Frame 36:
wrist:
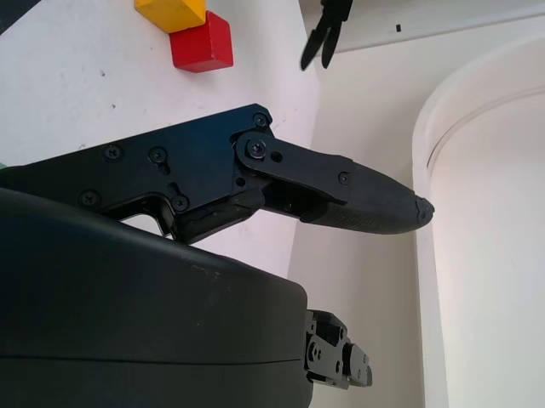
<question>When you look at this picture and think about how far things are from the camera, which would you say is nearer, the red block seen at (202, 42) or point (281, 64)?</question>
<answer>I'd say the red block seen at (202, 42).</answer>
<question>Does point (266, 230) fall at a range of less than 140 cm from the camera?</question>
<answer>Yes.</answer>
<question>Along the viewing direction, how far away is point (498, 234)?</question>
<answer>Around 80.9 cm.</answer>
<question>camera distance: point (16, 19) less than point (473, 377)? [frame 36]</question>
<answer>Yes.</answer>
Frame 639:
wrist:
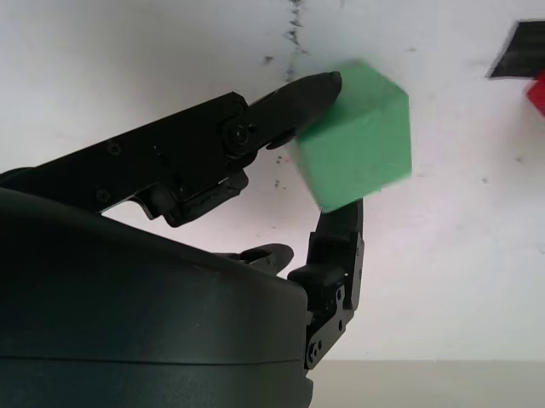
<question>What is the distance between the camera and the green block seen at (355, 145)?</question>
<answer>13.5 cm, roughly.</answer>
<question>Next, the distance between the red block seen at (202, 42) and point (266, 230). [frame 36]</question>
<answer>Roughly 36.9 cm.</answer>
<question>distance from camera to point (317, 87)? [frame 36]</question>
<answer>Around 89.5 cm.</answer>
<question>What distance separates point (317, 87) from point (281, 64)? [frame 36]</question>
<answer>About 26.6 cm apart.</answer>
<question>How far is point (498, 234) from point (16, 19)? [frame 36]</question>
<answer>94.1 cm</answer>
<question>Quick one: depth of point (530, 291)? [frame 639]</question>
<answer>Somewhere near 36.9 cm.</answer>
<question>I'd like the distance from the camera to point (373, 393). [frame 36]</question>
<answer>Looks like 71.8 cm.</answer>
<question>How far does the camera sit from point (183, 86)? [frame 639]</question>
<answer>18.9 cm, roughly.</answer>
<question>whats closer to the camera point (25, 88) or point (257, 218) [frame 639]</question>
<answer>That's point (25, 88).</answer>
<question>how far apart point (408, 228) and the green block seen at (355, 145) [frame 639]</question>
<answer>It's about 17.6 cm.</answer>
